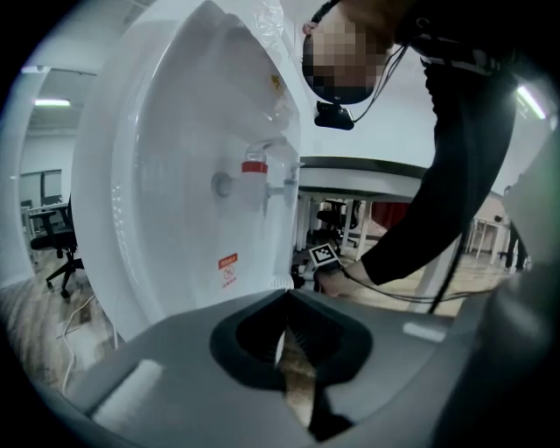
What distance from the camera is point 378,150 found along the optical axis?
1.635 meters

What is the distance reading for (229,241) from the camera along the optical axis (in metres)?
0.149

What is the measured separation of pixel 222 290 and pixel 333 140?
2385 mm

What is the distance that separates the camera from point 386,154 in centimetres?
160.9

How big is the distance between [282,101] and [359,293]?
1094 mm

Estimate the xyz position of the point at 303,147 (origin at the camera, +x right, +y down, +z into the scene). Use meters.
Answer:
(0.247, -0.878, 1.378)

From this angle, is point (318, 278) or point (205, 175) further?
point (318, 278)

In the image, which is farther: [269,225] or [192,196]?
[269,225]

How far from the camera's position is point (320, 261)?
0.335m

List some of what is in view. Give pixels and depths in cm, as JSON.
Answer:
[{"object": "table", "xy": [376, 165], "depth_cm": 24.0}]

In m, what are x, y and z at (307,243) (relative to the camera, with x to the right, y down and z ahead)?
(0.344, 0.262, 1.717)

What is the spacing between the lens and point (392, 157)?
1.587 meters

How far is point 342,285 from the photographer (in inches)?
12.36

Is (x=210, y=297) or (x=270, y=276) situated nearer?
(x=210, y=297)

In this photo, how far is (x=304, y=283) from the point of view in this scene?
1.083 feet

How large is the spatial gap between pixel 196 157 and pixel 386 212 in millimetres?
1057

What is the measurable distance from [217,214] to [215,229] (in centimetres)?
1.5

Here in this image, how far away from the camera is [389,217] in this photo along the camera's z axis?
2.372 ft
